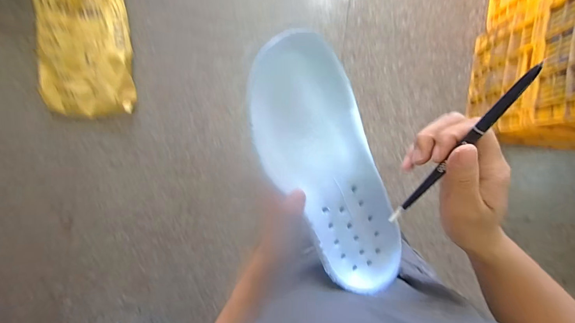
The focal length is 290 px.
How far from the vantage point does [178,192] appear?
1.335 m

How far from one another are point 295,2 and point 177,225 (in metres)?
1.144

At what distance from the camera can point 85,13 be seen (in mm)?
1286

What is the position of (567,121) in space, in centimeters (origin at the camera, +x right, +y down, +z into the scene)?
(75.3, -10.8, 78.3)

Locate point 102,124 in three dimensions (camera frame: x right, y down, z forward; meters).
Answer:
(-0.846, -0.170, 1.328)

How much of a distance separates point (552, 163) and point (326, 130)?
1.366m

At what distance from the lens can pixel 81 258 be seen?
140.8 cm

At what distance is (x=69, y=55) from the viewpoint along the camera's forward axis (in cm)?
124.8

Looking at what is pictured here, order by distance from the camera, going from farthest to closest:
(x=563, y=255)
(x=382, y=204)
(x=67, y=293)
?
(x=67, y=293)
(x=563, y=255)
(x=382, y=204)

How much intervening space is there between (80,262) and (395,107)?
164.9cm

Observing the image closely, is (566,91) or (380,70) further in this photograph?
(380,70)

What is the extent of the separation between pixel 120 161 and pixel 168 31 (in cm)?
64.1

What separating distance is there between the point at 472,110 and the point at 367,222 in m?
1.103

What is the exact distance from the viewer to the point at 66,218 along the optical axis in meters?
1.393

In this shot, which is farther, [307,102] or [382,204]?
[382,204]

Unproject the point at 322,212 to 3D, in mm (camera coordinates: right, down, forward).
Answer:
(41, 60, 339)

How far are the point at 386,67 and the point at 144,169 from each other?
1179 mm

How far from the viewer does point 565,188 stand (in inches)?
47.69

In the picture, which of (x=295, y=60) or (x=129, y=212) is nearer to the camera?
(x=295, y=60)

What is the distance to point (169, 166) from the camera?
1326 mm

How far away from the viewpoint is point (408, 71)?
1.263 meters

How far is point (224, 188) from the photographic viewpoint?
134.6 cm

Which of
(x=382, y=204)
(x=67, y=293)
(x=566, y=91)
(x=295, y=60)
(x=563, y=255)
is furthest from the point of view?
(x=67, y=293)
